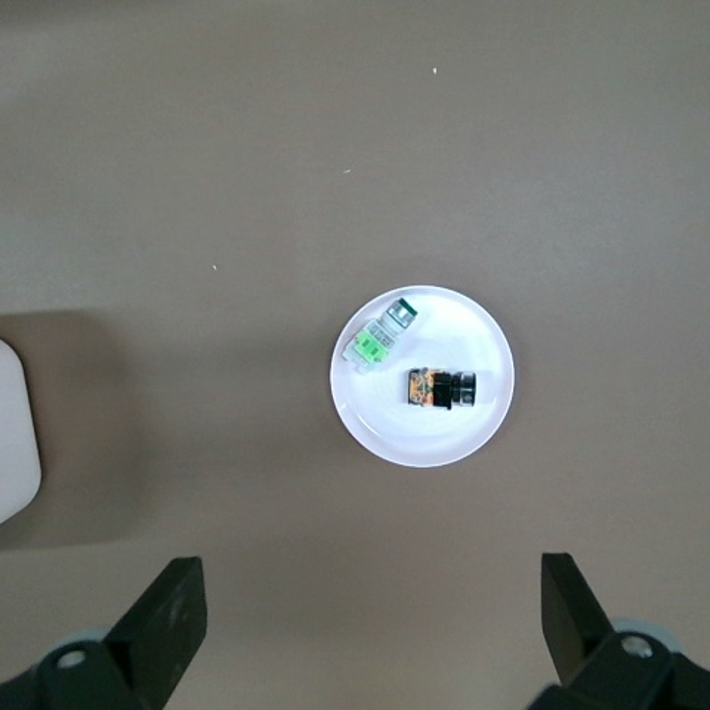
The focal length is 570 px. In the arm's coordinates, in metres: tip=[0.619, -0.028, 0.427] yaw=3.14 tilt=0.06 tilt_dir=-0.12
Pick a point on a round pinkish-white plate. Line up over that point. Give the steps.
Round pinkish-white plate: at (422, 429)
Going straight down, the gripper lands at: (421, 372)
Error right in the image: about -0.001 m
Error up in the image: about -0.063 m
Image right, in the arm's axes = (cos(yaw), sin(yaw)) = (cos(3.14), sin(3.14)) = (-1.000, 0.002)
Image up, in the arm's axes = (-sin(yaw), cos(yaw)) = (-0.002, -1.000)
Move = error right * image right + error up * image up = -0.001 * (-1.000, 0.002) + (-0.063) * (-0.002, -1.000) = (0.001, 0.063) m
New position = tip + move = (0.619, -0.028) + (0.001, 0.063) = (0.620, 0.035) m
Length of the move = sqrt(0.001^2 + 0.063^2) = 0.063 m
Already lined up (within 0.02 m)? 0.063 >= 0.02, so no
